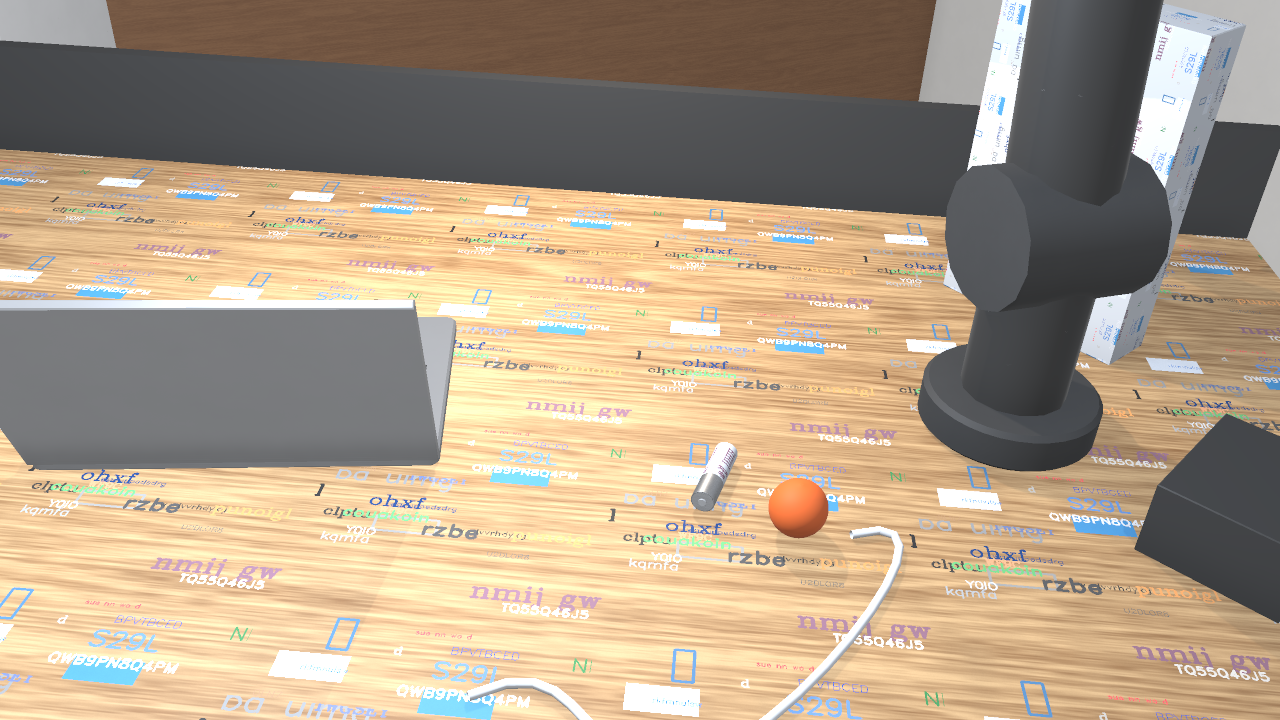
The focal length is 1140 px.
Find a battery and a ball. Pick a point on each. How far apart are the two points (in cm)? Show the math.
Battery: pixel (714, 477), depth ≈ 84.6 cm
Ball: pixel (798, 508), depth ≈ 79.3 cm
Offset in the image plane ≈ 5.8 cm
Depth offset = 84.6 − 79.3 = 5.3 cm
Total distance = √(offset in the image plane² + depth offset²) = √(5.8² + 5.3²) = 7.9 cm
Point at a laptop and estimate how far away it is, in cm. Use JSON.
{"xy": [223, 383], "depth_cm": 77.2}
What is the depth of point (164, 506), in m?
0.822
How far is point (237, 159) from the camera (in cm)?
134.7
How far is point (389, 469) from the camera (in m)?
0.867
